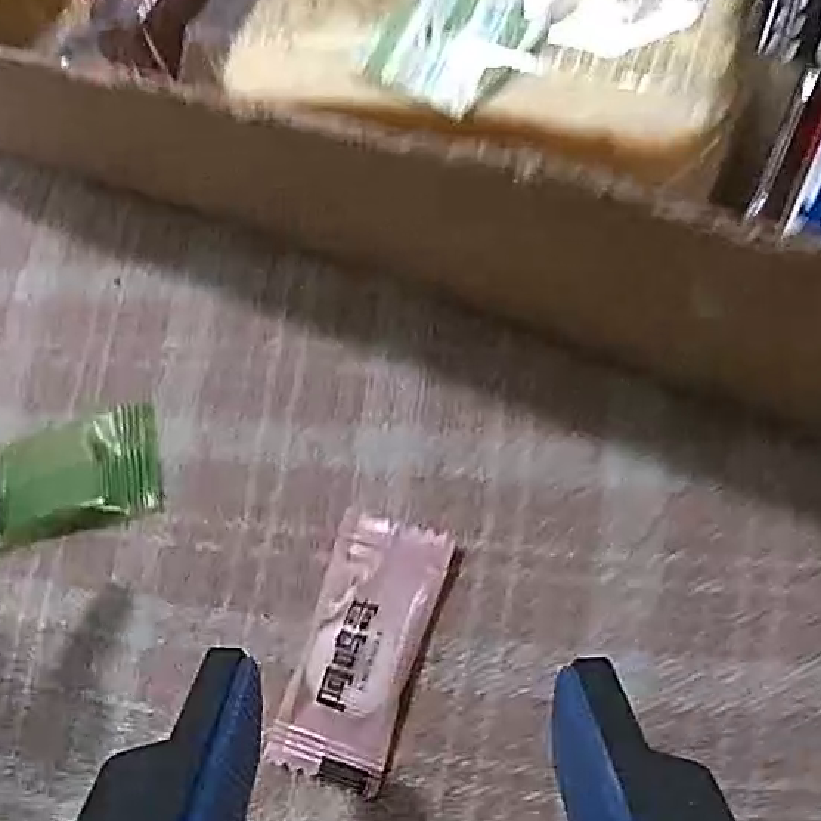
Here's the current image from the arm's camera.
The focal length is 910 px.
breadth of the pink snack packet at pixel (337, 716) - 0.019 m
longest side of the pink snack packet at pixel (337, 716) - 0.049 m
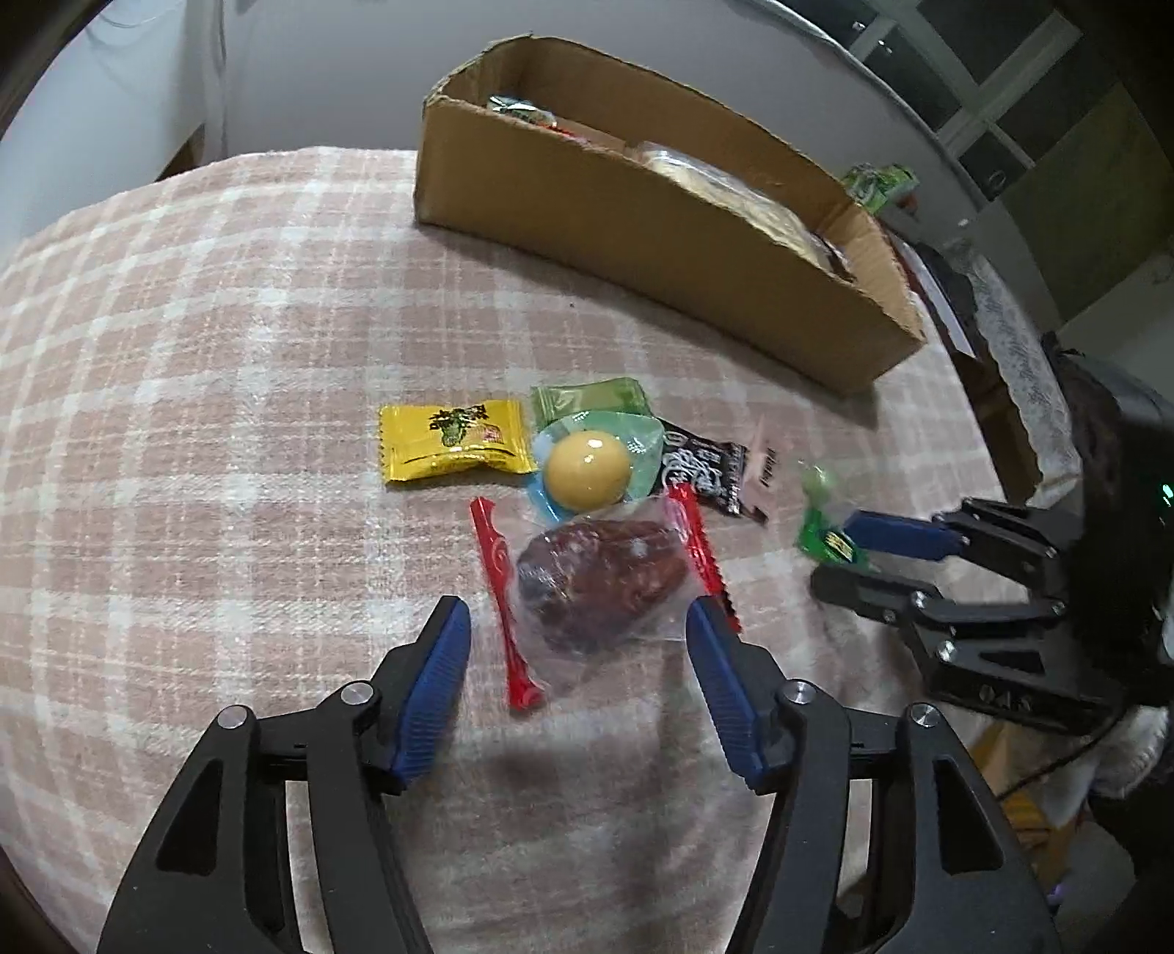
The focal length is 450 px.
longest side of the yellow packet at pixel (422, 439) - 0.047 m
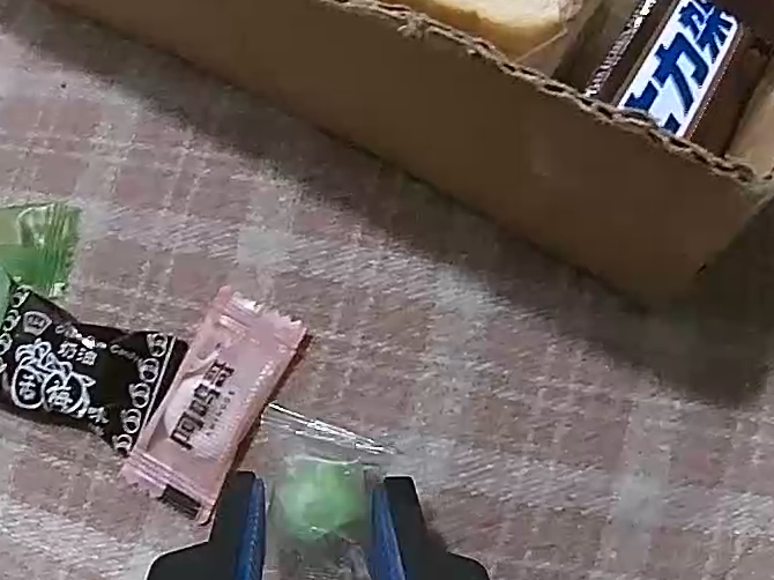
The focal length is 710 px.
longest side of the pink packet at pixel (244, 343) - 0.047 m
